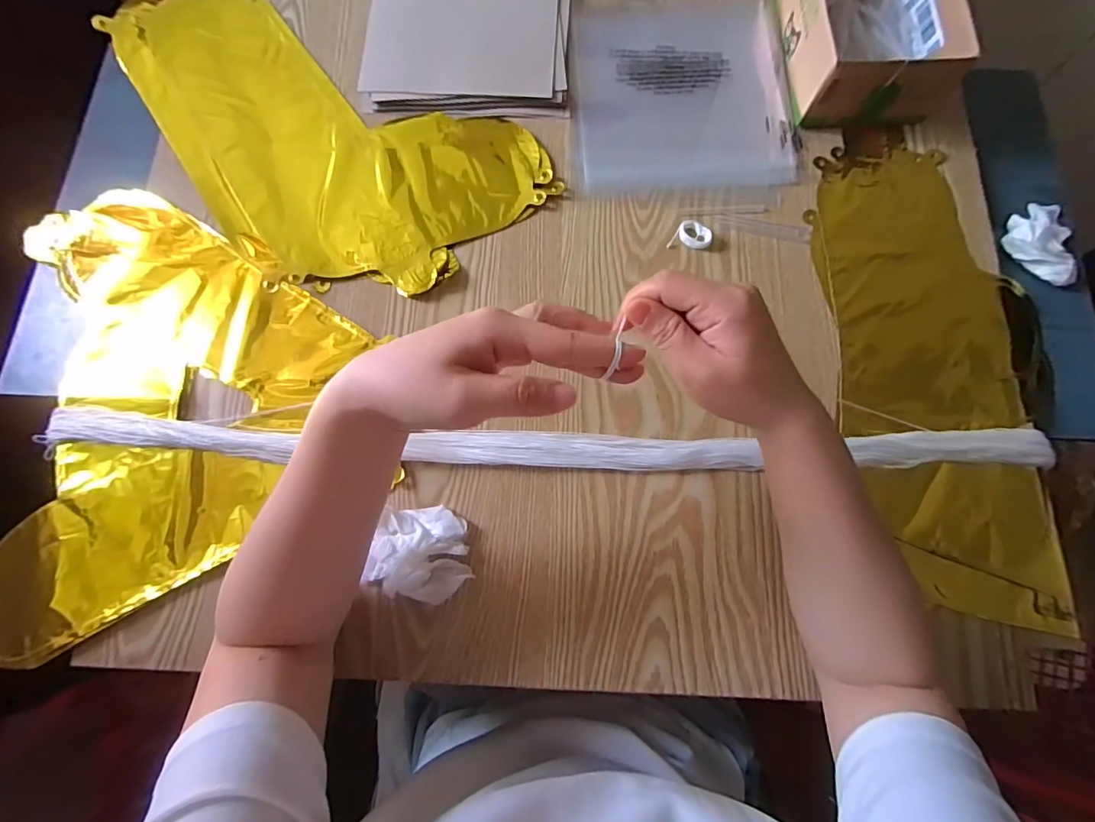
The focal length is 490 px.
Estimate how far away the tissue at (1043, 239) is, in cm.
45.3
